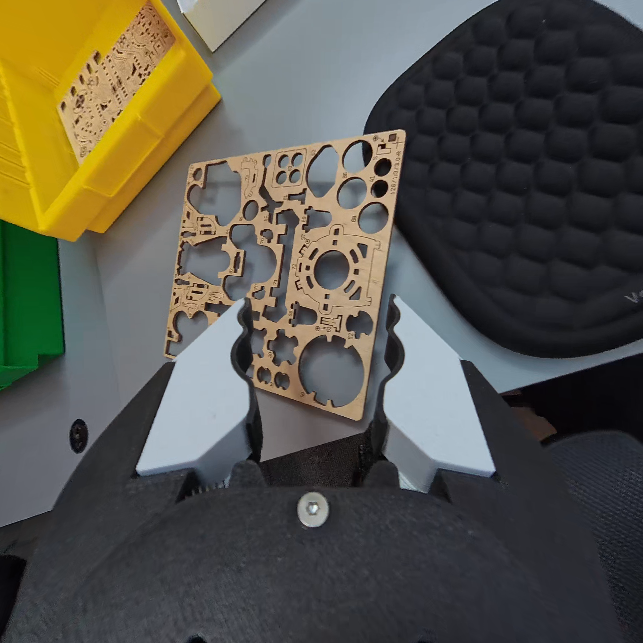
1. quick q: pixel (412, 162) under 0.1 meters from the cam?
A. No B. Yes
A.
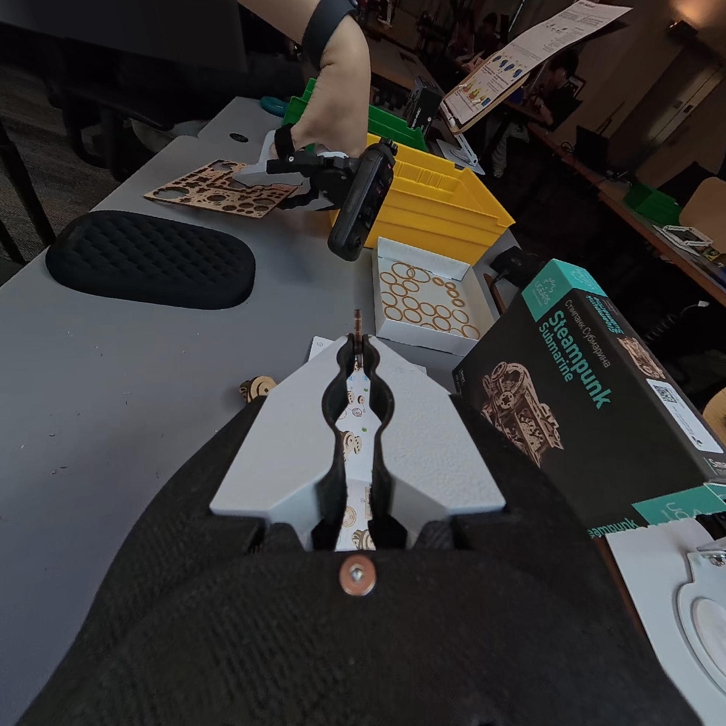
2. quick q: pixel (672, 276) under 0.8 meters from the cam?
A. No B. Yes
A.
